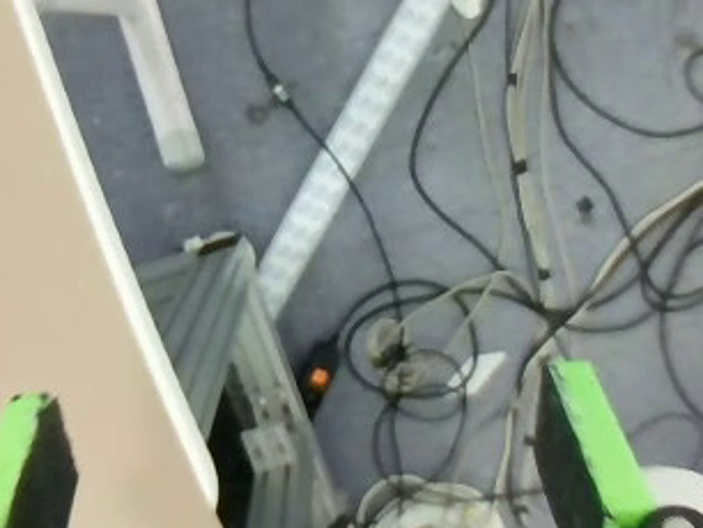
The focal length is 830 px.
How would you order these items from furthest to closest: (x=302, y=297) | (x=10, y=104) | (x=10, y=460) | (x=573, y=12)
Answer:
(x=302, y=297)
(x=573, y=12)
(x=10, y=104)
(x=10, y=460)

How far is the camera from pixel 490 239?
1266 millimetres

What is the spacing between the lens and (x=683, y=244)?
1271 millimetres

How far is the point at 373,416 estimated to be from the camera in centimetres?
134.2

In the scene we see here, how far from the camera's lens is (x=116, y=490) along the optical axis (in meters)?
0.383

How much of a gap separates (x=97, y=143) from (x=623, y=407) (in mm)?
951

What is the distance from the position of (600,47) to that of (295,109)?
468 millimetres

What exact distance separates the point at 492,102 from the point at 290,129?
0.302m

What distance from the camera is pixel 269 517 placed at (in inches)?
34.68

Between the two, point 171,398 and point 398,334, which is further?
point 398,334

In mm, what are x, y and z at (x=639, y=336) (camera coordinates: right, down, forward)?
(469, 123, 1311)

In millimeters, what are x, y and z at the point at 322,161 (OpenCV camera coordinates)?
(-42, -150, 1228)

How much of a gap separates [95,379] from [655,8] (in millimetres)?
1084

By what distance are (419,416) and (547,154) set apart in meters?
0.465

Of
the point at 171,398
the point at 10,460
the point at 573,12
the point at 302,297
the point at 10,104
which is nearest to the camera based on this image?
the point at 10,460

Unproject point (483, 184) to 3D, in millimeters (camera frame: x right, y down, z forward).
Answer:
(199, -117, 1242)

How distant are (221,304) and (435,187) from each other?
412 millimetres

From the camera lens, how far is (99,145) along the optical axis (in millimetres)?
1222

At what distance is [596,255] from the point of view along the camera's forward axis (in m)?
1.275

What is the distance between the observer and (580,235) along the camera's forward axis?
49.84 inches

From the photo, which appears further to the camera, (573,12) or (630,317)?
(630,317)

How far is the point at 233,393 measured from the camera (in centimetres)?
93.6
